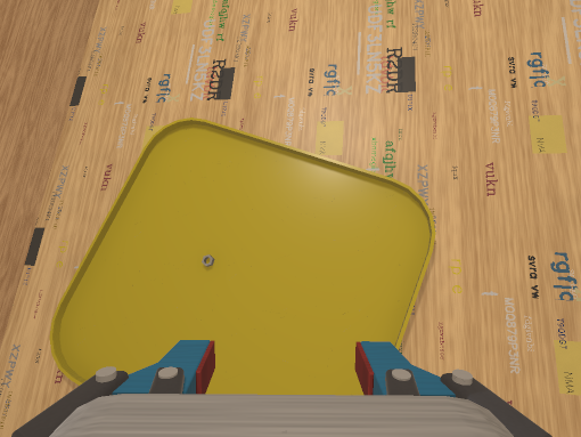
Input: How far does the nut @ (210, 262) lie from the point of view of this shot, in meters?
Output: 0.330 m
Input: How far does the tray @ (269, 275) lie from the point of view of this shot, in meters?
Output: 0.321 m
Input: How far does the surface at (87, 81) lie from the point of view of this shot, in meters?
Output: 0.434 m
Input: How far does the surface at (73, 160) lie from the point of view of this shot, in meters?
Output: 0.403 m
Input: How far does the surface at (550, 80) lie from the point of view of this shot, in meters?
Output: 0.327 m
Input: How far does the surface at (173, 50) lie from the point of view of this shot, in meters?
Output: 0.422 m
